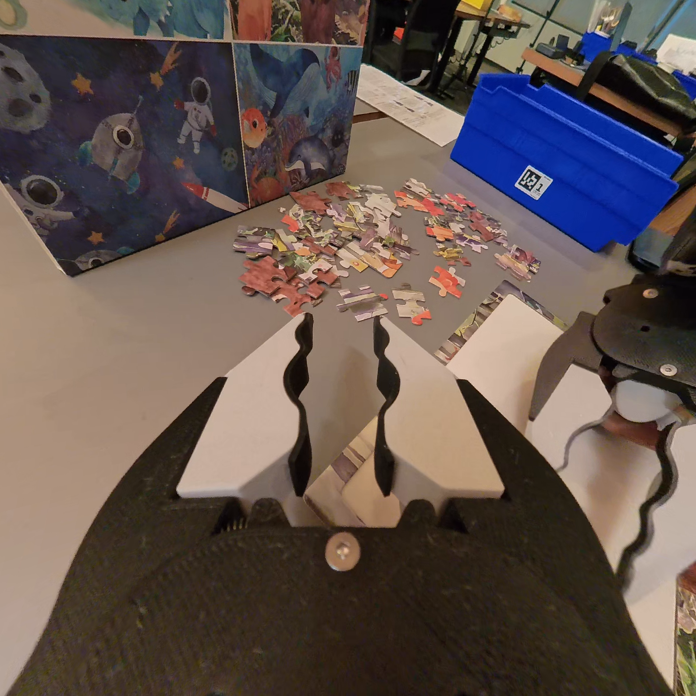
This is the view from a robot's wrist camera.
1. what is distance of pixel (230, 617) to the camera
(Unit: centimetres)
approximately 4.3cm
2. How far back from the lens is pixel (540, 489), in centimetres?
approximately 6.4cm
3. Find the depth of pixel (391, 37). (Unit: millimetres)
approximately 2033mm
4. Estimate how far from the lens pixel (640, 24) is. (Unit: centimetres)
approximately 397.3cm
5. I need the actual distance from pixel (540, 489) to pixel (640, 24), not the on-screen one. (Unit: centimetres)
approximately 701.8cm
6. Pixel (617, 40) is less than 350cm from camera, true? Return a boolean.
true
